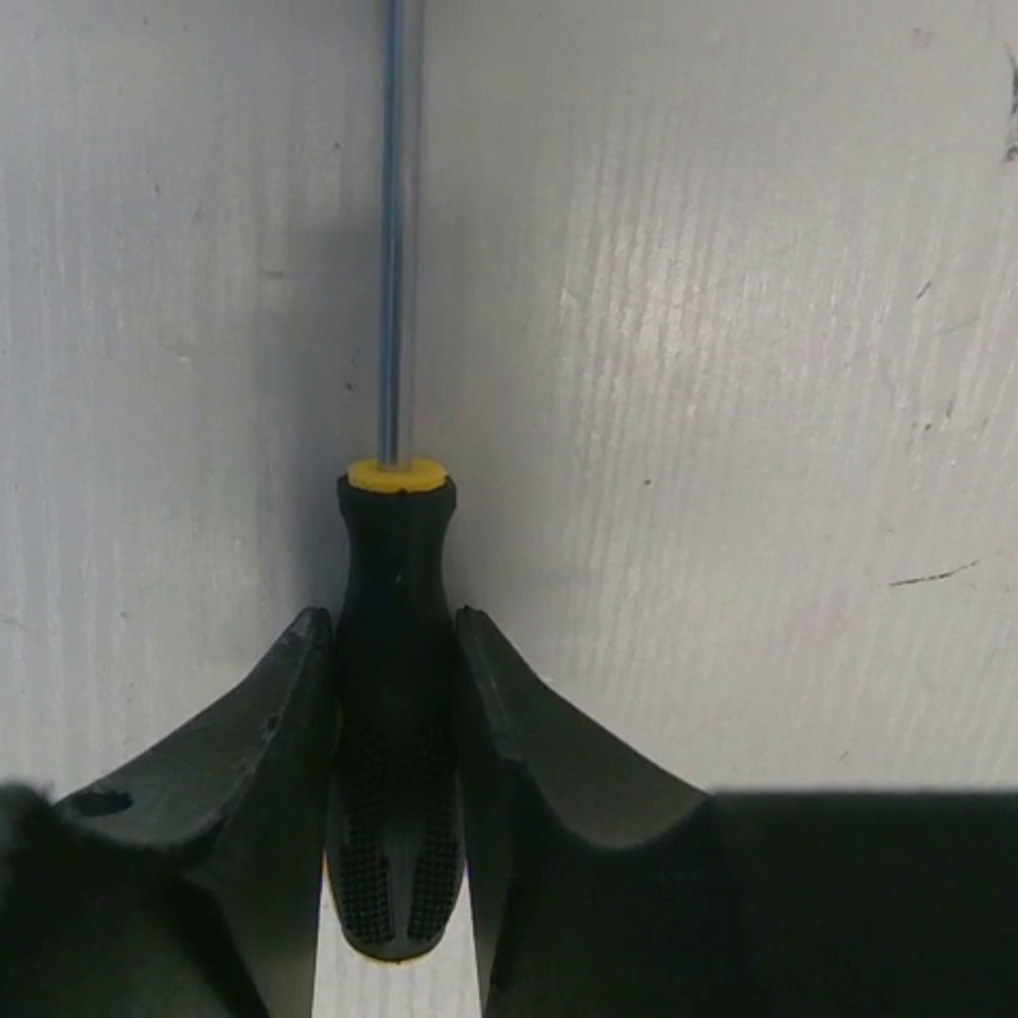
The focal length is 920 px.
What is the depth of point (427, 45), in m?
0.12
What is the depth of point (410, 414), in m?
0.14
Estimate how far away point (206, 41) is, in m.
0.12
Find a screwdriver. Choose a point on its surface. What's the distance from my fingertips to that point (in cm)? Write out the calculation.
Where the fingertips would meet: pixel (398, 627), depth ≈ 14.9 cm
Screwdriver: pixel (395, 857), depth ≈ 13.9 cm
Forward = object depth − fingertip depth = 13.9 − 14.9 = -1.0 cm
Right of the fingertips ≈ 0.0 cm
Down from the fingertips ≈ 3.4 cm
Straight-line distance = √(forward² + right² + down²) = √((-1.0)² + 0.0² + 3.4²) = 3.5 cm
